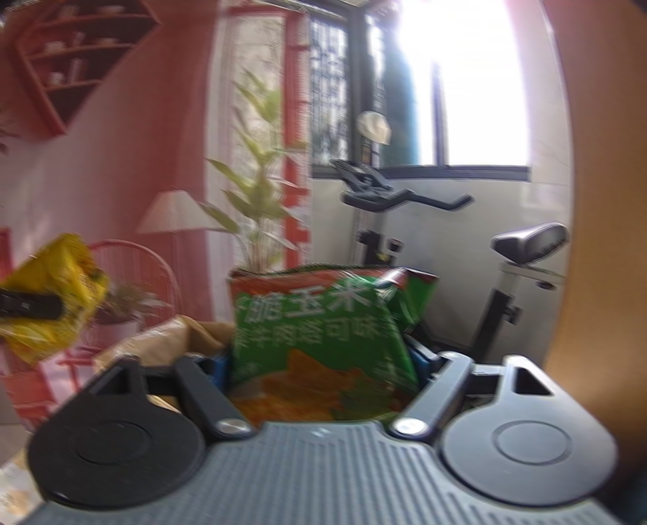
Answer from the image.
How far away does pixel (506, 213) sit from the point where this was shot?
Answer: 0.946 metres
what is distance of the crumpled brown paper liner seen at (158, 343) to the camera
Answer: 0.352 metres
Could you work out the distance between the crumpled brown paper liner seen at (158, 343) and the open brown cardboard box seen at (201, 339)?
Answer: 0.072 metres
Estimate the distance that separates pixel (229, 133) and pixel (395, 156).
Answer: 1.012 metres
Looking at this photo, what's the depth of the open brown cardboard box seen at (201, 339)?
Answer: 0.410 metres
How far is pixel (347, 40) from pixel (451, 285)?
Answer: 1.610 metres
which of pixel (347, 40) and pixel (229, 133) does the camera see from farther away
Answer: Pixel (347, 40)
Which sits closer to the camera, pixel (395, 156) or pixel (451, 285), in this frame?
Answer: Pixel (451, 285)
